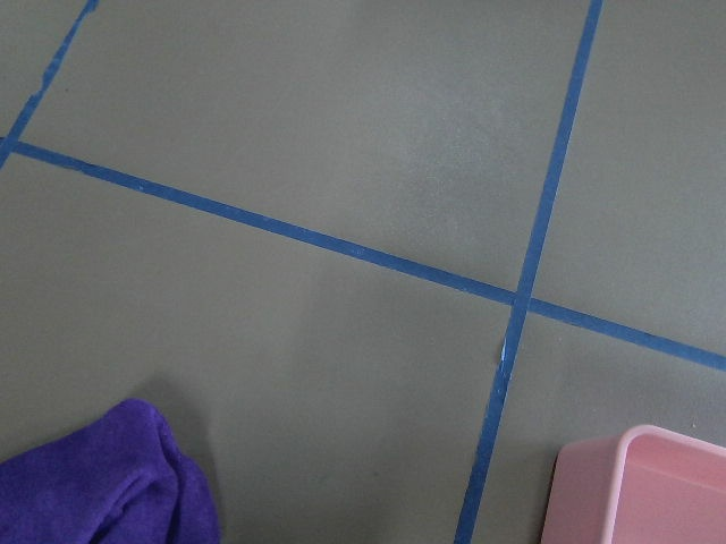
Tell me the distance from the camera to the surface at x=94, y=513. Report lengths in centimetres. Digits only.
26.9
ok so the surface at x=322, y=331 and the surface at x=149, y=521, which one is further away from the camera in this shot
surface at x=322, y=331
How far away from the viewer does the surface at x=530, y=491 sit? Report lengths in centimetres. Digits only.
33.2
30 cm — is the surface at x=658, y=204 closer than that to the camera? (yes/no)
No.
Is the surface at x=382, y=346 less than 70 cm out from the lens? (yes/no)
Yes.
How far is the surface at x=361, y=288 to the surface at x=382, y=346? Report lengths in centimetres. Digits only.
4.3
